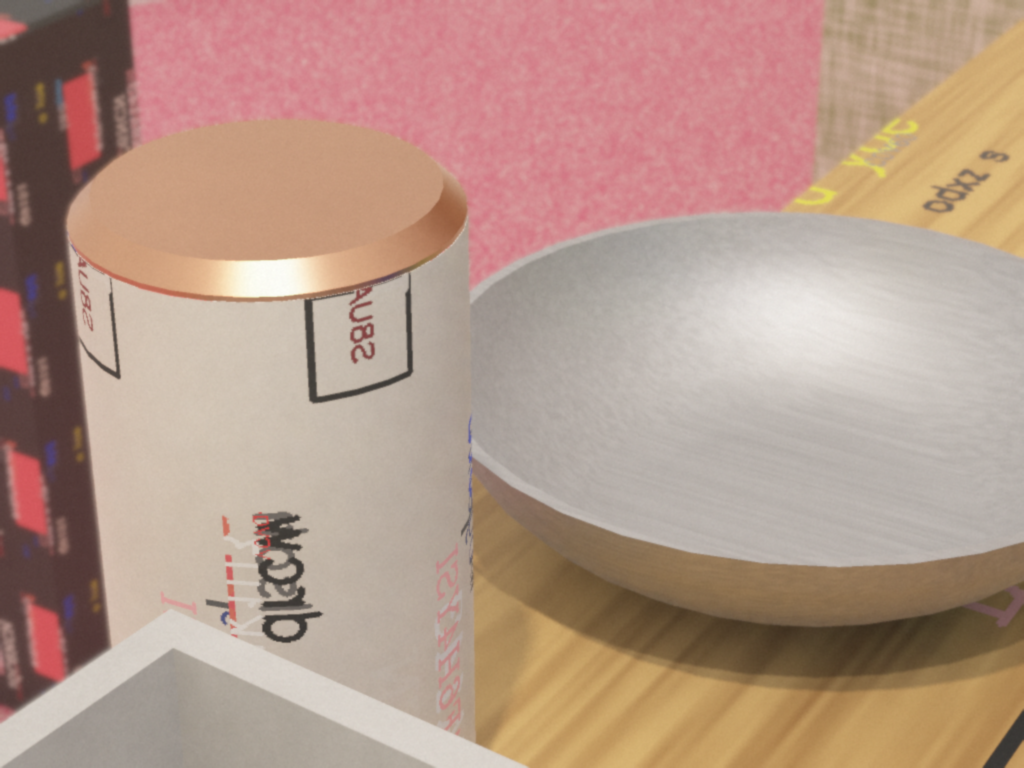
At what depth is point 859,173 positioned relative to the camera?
681mm

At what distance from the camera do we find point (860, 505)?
1.664 ft

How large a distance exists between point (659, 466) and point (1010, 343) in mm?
89

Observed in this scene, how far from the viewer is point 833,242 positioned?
557 mm

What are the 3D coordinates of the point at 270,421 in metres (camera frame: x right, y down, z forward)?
(-0.038, 0.006, 0.355)

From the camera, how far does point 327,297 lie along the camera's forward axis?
347 mm

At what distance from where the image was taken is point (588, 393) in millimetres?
536

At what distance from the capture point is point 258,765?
33.6 cm

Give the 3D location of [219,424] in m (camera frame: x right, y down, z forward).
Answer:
(-0.046, 0.006, 0.356)

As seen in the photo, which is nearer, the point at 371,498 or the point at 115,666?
the point at 115,666

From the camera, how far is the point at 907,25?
83.58 inches

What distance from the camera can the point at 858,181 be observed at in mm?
676

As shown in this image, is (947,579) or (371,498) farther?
(947,579)

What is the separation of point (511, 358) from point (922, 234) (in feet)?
0.351

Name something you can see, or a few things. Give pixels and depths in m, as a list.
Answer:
- bowl (761,413): 0.544 m

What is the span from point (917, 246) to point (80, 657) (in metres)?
1.328

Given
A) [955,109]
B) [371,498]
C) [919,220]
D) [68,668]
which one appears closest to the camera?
[371,498]
